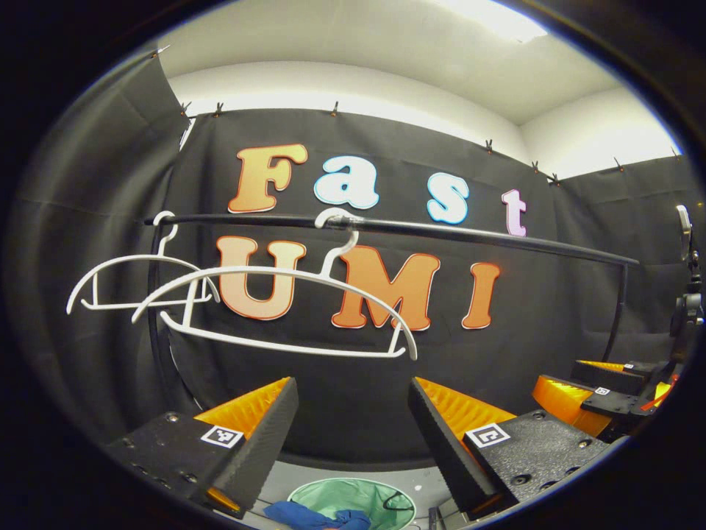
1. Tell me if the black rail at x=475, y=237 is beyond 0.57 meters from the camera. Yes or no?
No
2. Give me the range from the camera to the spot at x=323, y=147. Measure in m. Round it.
Around 0.81 meters
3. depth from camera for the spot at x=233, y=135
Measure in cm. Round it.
Around 77 centimeters
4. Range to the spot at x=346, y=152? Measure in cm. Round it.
Around 81 centimeters
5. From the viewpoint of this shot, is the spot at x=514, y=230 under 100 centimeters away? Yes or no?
Yes
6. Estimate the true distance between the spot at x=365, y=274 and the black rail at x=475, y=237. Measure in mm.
Around 534 millimeters
